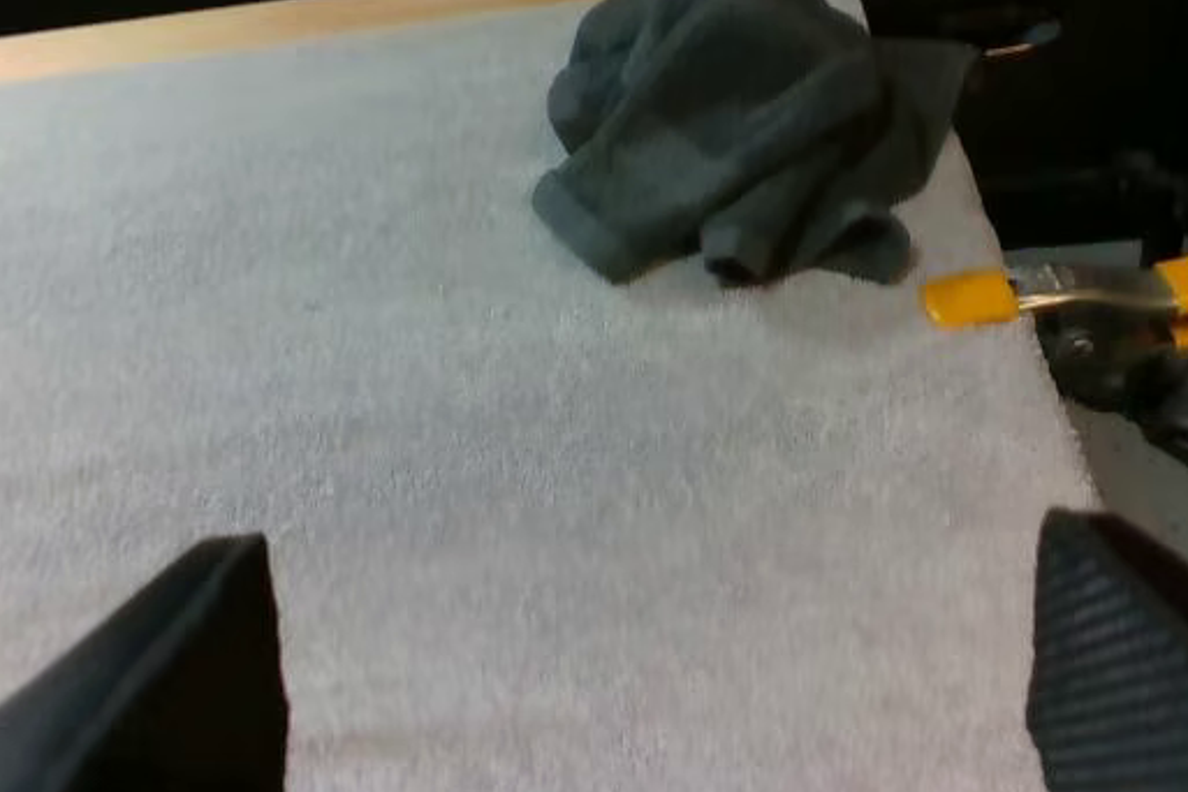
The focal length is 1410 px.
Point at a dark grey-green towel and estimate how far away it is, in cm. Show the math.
Position in the image: (732, 121)
Edges: (560, 72), (921, 185)
Apparent span = √((921 − 560)² + (185 − 72)²) = 378 px
True span ≈ 17.9 cm
Depth = focal length × true span ÷ apparent span = 1410 × 17.9 ÷ 378 = 66.8 cm
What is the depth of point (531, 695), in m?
0.456
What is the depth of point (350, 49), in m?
0.766
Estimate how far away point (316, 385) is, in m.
0.573
